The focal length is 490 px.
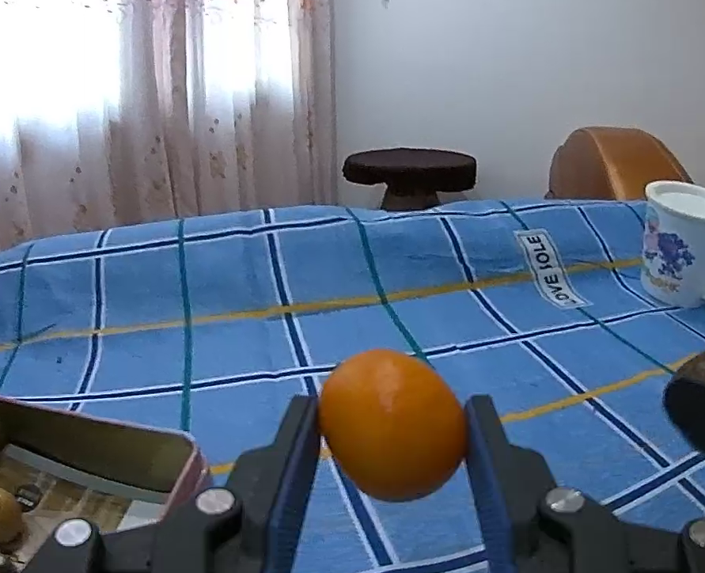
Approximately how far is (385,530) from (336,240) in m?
0.259

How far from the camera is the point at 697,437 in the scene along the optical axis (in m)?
0.112

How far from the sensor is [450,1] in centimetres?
213.1

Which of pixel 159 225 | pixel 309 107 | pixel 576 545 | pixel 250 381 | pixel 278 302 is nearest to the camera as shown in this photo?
pixel 576 545

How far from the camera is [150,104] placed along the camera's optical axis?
123.1 cm

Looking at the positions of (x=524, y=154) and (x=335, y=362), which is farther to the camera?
(x=524, y=154)

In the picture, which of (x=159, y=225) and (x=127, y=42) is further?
(x=127, y=42)

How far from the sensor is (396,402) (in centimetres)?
10.7

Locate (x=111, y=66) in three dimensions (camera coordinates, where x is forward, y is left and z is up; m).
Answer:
(1.145, 0.693, 0.614)

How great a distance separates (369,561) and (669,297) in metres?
0.357

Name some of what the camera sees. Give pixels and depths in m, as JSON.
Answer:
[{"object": "white mug", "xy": [690, 245], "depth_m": 0.337}, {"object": "orange", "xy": [393, 425], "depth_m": 0.105}, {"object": "metal tin", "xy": [89, 435], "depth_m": 0.194}, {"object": "blue checked tablecloth", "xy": [215, 316], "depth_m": 0.365}]

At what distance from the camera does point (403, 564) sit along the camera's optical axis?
17.1 cm

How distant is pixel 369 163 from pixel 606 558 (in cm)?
207.4

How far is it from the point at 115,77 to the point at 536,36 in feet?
6.392

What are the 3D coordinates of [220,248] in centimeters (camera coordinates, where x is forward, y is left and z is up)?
(39.2, 11.0, 3.1)

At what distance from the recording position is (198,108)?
1.483 metres

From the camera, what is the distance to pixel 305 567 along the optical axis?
173mm

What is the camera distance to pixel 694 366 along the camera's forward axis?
0.120 metres
